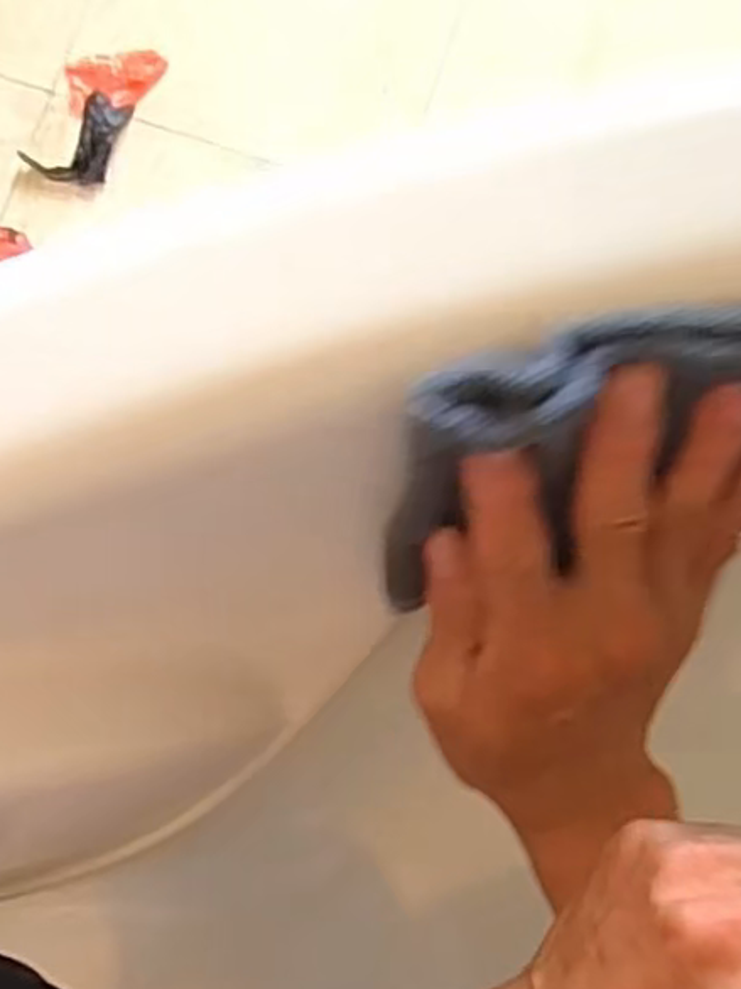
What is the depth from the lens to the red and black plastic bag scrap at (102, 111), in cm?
84.2
